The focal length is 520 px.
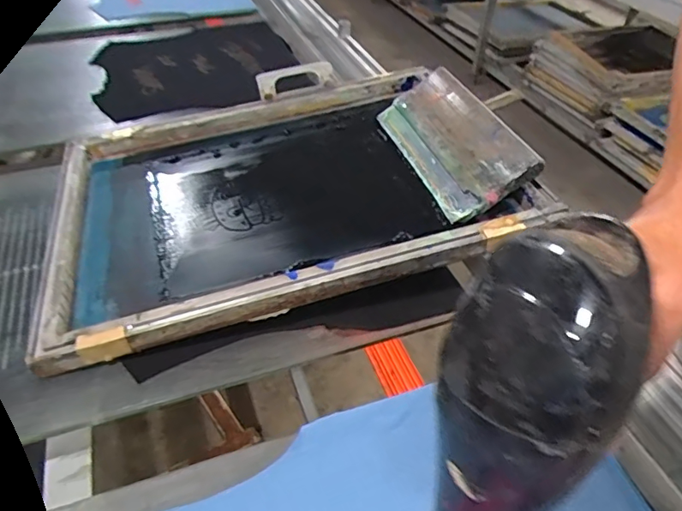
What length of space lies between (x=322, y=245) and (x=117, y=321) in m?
0.22

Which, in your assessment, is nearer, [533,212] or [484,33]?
[533,212]

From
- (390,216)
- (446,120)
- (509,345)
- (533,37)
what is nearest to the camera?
(509,345)

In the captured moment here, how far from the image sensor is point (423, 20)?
262.3cm

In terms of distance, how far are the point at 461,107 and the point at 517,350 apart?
0.50 m

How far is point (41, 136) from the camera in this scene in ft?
2.45

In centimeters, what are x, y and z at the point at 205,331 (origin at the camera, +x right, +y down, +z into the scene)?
(-12.9, 7.2, 49.3)

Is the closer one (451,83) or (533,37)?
(451,83)

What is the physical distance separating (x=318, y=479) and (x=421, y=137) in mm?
424

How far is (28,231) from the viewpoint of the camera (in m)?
0.60

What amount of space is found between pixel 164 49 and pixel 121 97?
0.612 feet

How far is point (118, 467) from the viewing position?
3.624 feet

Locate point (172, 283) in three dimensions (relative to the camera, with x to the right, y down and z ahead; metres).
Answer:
(-0.177, 0.029, 0.548)

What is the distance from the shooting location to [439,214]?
58.8 centimetres

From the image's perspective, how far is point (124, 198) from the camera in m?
0.64

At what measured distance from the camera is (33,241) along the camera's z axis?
1.909ft

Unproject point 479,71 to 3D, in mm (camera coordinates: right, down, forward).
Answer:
(630, -837, 2369)

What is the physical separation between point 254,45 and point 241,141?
1.533 ft

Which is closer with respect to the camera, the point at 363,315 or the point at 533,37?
the point at 363,315

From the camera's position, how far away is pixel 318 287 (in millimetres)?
501

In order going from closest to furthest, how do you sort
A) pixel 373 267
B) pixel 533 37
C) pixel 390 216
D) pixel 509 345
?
pixel 509 345 < pixel 373 267 < pixel 390 216 < pixel 533 37

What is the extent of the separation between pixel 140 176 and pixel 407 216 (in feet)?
1.16

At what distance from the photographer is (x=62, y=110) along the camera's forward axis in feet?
2.58
